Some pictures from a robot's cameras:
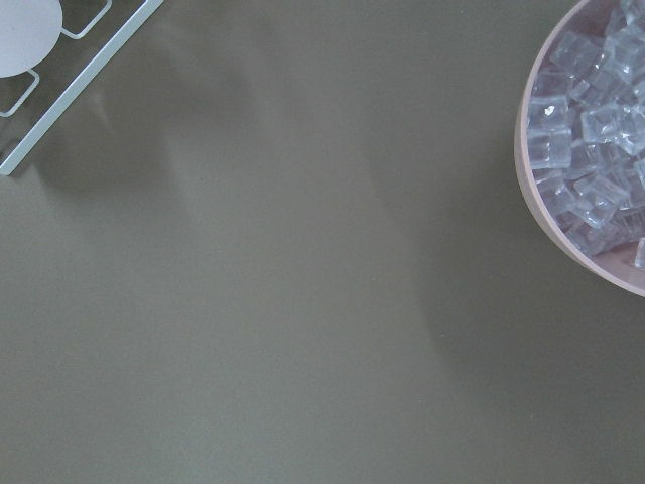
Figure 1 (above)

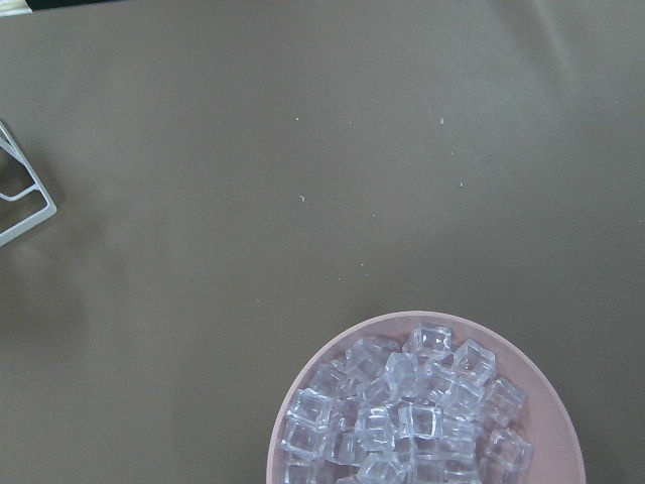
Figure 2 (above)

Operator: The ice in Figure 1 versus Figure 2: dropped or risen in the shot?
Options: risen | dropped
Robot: risen
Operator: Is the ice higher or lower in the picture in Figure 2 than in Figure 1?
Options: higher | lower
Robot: lower
